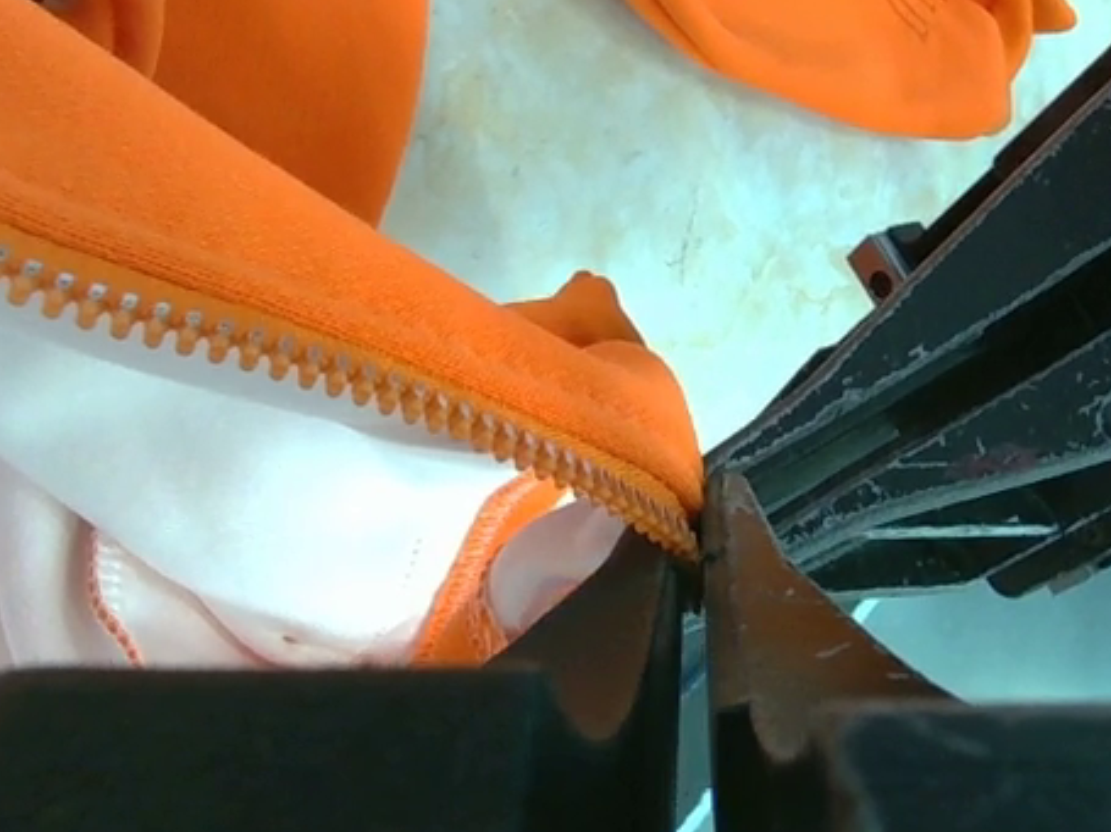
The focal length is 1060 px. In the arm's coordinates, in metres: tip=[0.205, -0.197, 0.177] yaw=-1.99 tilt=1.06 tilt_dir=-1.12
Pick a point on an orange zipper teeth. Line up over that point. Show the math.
Orange zipper teeth: pixel (382, 386)
Where the gripper would land: (191, 378)
Offset right in the picture ≈ -0.045 m (measured in the arm's xy plane; from this camera angle, the point appears right of the landing spot)
Offset up in the picture ≈ 0.020 m
Picture right, in the arm's axes = (cos(yaw), sin(yaw)) = (cos(-1.99), sin(-1.99)) = (-0.407, -0.913)
Picture up, in the arm's axes = (-sin(yaw), cos(yaw)) = (0.913, -0.407)
Move = offset right * picture right + offset up * picture up = -0.045 * (-0.407, -0.913) + 0.020 * (0.913, -0.407) = (0.037, 0.033) m
Goal = tip + move = (0.205, -0.197) + (0.037, 0.033) = (0.242, -0.164) m
Length of the move = sqrt(0.037^2 + 0.033^2) = 0.050 m
Lined up before moving (within 0.02 m)? 0.050 >= 0.02, so no
